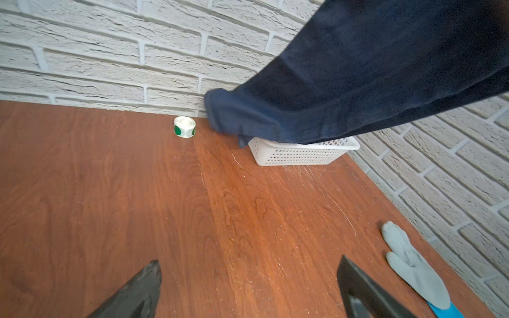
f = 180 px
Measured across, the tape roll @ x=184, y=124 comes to 5 cm.
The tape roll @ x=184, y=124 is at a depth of 47 cm.
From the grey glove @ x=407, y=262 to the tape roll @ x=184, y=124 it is 64 cm.
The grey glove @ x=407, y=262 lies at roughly 43 cm from the camera.
